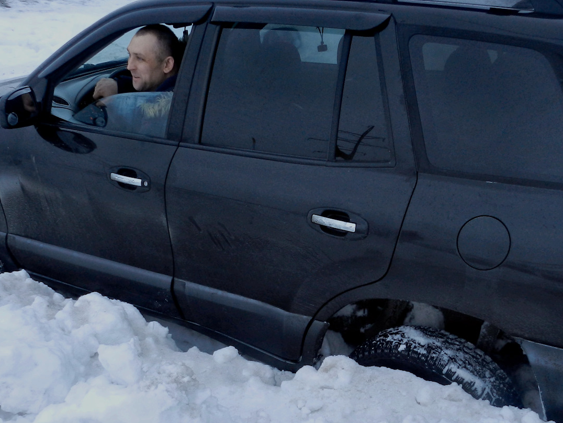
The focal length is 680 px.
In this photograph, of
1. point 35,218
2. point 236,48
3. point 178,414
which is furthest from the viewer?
point 35,218

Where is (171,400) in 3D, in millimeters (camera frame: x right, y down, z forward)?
(-390, 673, 2404)

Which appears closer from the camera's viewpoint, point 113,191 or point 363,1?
point 363,1

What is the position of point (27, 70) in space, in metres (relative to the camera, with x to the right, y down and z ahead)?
(-3.35, -1.85, 9.35)

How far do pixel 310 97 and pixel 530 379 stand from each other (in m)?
1.45

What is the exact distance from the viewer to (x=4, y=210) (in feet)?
12.2

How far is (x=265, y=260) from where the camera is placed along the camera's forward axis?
2829mm

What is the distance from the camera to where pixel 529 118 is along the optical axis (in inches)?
87.6

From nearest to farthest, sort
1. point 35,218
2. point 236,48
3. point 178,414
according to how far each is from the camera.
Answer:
point 178,414 < point 236,48 < point 35,218

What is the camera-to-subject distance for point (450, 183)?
2.37 m

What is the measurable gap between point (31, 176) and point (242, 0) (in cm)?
142

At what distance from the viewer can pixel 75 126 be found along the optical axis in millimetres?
3381

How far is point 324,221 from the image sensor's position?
2.62 m

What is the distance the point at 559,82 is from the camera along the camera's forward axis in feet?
7.13

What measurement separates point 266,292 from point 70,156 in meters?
1.20

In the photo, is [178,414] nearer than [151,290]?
Yes

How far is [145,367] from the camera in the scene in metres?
2.79

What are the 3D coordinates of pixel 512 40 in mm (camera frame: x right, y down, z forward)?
(762, -560, 2258)

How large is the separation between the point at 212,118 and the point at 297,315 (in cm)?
91

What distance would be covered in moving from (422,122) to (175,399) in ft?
4.38

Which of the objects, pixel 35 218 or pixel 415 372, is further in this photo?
pixel 35 218

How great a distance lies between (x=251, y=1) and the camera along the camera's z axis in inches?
115

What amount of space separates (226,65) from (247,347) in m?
1.24
